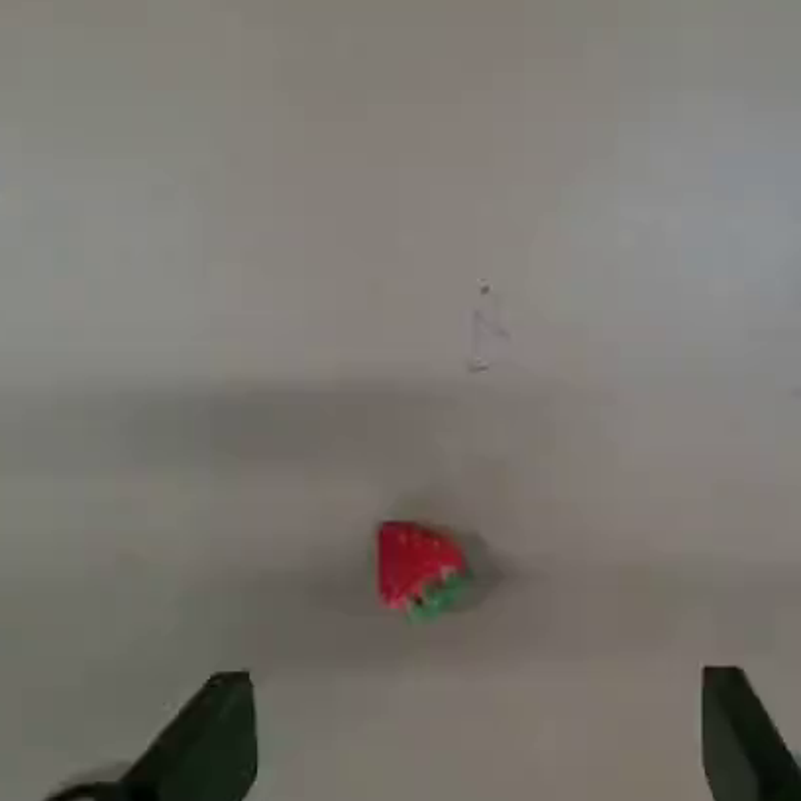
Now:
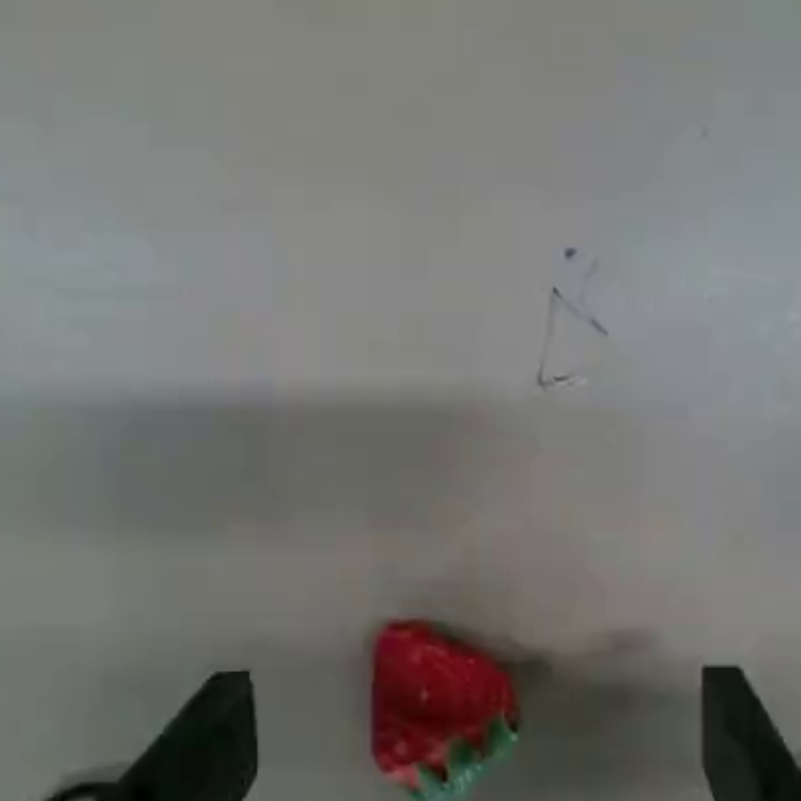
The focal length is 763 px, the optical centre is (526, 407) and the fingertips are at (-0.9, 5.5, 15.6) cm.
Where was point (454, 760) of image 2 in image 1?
[428, 595]
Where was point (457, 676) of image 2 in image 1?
[427, 544]
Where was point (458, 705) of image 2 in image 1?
[429, 563]
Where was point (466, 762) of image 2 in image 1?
[435, 596]
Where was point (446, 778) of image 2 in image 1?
[424, 605]
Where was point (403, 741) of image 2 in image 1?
[396, 584]
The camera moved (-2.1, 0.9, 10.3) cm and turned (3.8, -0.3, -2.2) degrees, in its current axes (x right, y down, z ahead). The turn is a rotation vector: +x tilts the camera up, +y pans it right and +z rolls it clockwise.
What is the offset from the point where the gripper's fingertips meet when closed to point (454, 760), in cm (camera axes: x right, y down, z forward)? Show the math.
Same point in image 1: (428, 595)
Lens distortion: small
With the camera's turn undone = (428, 595) rotated by (-3.8, 0.3, 2.2) degrees = (422, 646)
Parallax in y = 646 − 760 = -114 px
Pixels from centre = 646 − 407 = 239 px
Depth = (focal length × move down − pixels from centre × move ahead) / parallax = (763 × 0.9 − 239 × 10.3) / (-114) = (686.7 − 2461.7) / (-114) = -1775 / (-114) = 15.6 cm
Right of the camera = (x − centre x) × depth / focal length = (454 − 526) × 15.6 / 763 = -1.5 cm
Down from the camera = (y − centre y) × depth / focal length = (760 − 407) × 15.6 / 763 = 7.2 cm
Offset = (right, down, depth) − fingertips = (-1.5, 7.2, 15.6) − (-0.9, 5.5, 15.6) = (-0.6, 1.7, 0.0) cm
Between the fingers? maybe
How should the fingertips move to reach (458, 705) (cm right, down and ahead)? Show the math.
Same point in image 1: (429, 563)
Lens distortion: small
With the camera's turn undone = (429, 563) rotated by (-3.8, 0.3, 2.2) degrees = (425, 613)
Parallax in y = 613 − 705 = -92 px
Pixels from centre = 613 − 407 = 206 px
Depth = (focal length × move down − pixels from centre × move ahead) / parallax = (763 × 0.9 − 206 × 10.3) / (-92) = (686.7 − 2121.8) / (-92) = -1435.1 / (-92) = 15.6 cm
Right of the camera = (x − centre x) × depth / focal length = (458 − 526) × 15.6 / 763 = -1.4 cm
Down from the camera = (y − centre y) × depth / focal length = (705 − 407) × 15.6 / 763 = 6.1 cm
Offset = (right, down, depth) − fingertips = (-1.4, 6.1, 15.6) − (-0.9, 5.5, 15.6) = (-0.5, 0.6, 0.0) cm
Between the fingers? yes
